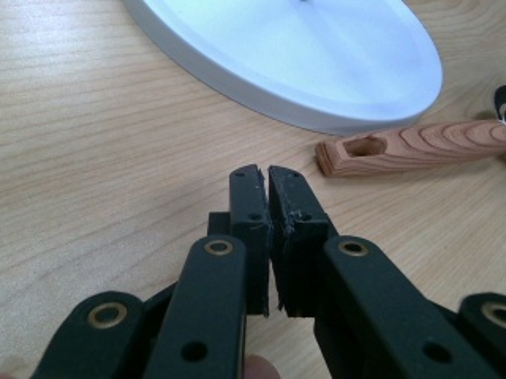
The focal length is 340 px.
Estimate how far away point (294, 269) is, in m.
0.077
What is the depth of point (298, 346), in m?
0.103
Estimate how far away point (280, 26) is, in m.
0.181
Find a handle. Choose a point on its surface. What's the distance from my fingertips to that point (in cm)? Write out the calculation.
Where the fingertips would meet: pixel (259, 195), depth ~ 11.2 cm
Handle: pixel (421, 146), depth ~ 15.1 cm
Ahead = object depth - fingertip depth = 15.1 - 11.2 = 3.9 cm
Right of the fingertips ~ 7.5 cm
Down from the fingertips ~ -2.1 cm
Distance = sqrt(ahead**2 + right**2 + down**2) = sqrt(3.9**2 + 7.5**2 + (-2.1)**2) = 8.7 cm
